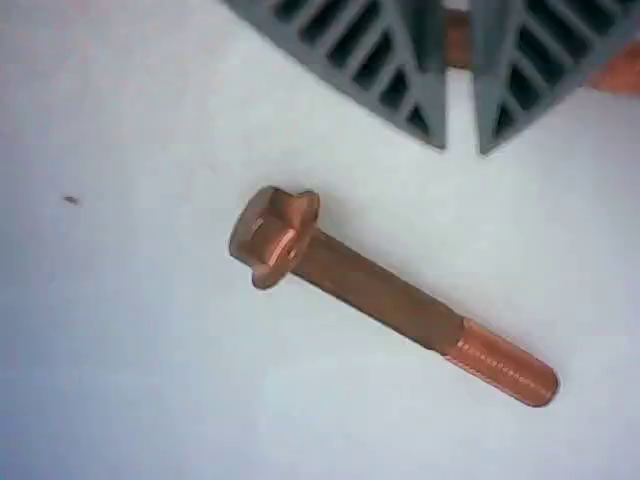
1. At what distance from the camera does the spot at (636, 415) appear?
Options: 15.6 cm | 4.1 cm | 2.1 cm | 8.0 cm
15.6 cm
